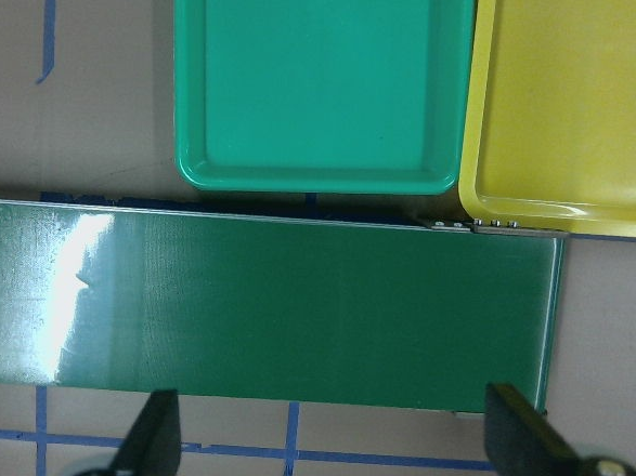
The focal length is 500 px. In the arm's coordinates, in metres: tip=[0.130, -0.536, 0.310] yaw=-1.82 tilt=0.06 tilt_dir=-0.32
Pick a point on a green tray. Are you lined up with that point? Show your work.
Green tray: at (324, 65)
Spot straight below the gripper: (306, 272)
Error right in the picture: about 0.021 m
Error up in the picture: about 0.177 m
Picture right, in the arm's axes = (cos(yaw), sin(yaw)) = (cos(-1.82), sin(-1.82)) = (-0.247, -0.969)
Picture up, in the arm's axes = (-sin(yaw), cos(yaw)) = (0.969, -0.247)
Move = error right * picture right + error up * picture up = 0.021 * (-0.247, -0.969) + 0.177 * (0.969, -0.247) = (0.166, -0.064) m
Goal = tip + move = (0.130, -0.536) + (0.166, -0.064) = (0.296, -0.600) m
Length of the move = sqrt(0.166^2 + (-0.064)^2) = 0.178 m
Lined up (within 0.02 m)? 0.178 >= 0.02, so no
